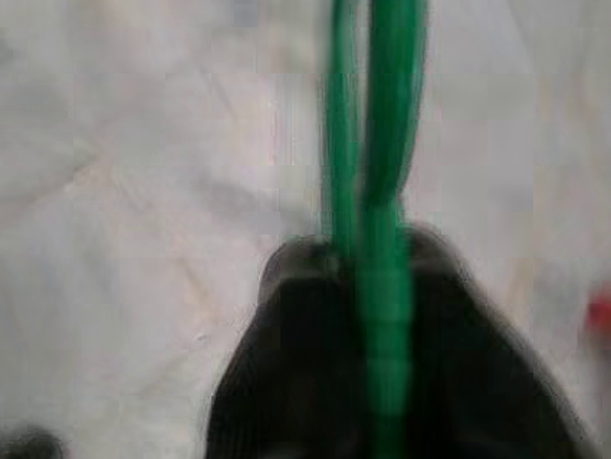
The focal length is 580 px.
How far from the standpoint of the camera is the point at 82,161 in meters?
0.735

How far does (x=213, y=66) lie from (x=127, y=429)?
492 millimetres

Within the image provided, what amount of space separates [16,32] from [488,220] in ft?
2.338

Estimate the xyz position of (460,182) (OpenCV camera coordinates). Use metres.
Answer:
(0.220, -0.067, 0.851)

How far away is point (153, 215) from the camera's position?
0.741 metres

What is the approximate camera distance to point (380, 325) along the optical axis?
0.225 feet

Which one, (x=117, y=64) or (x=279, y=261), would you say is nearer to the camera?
(x=279, y=261)

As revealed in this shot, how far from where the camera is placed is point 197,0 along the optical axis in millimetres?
824

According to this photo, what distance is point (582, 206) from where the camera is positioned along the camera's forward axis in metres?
0.894

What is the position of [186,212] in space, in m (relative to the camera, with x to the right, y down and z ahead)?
(-0.156, -0.022, 0.752)

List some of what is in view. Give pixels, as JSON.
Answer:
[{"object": "thin green plastic hanger", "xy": [383, 177]}]

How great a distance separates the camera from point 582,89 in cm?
91.8

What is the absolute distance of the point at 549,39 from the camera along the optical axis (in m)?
0.917

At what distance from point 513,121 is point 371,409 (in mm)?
890

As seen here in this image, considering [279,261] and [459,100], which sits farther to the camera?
[459,100]

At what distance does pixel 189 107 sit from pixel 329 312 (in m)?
0.758

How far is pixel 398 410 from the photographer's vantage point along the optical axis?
0.064 metres

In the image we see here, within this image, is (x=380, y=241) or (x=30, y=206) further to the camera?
(x=30, y=206)
